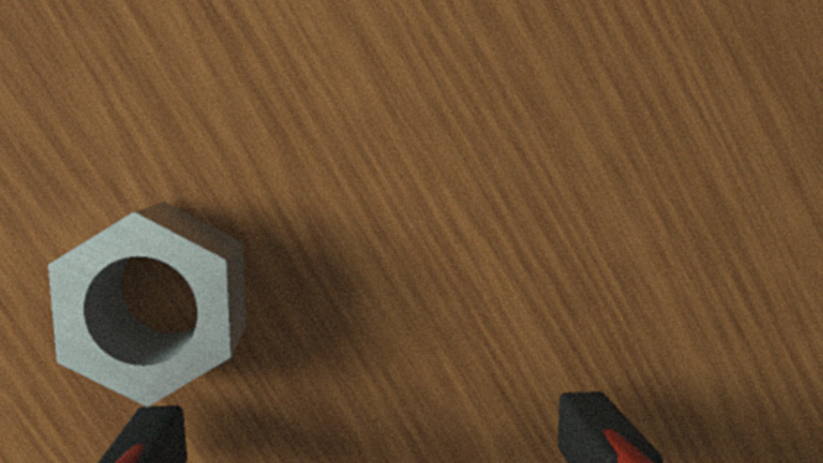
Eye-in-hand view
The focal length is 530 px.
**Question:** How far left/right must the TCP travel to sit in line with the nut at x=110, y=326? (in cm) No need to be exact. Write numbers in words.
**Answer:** Five centimetres left

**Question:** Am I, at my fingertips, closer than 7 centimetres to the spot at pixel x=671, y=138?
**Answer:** No

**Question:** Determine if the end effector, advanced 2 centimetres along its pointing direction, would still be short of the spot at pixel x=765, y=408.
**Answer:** No

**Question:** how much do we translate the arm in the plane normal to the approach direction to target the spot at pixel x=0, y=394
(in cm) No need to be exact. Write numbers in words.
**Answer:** Eight centimetres left, then zero centimetres up

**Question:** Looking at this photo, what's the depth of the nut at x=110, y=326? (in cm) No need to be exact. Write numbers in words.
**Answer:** Eleven centimetres

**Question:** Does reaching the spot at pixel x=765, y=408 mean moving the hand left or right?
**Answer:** Right

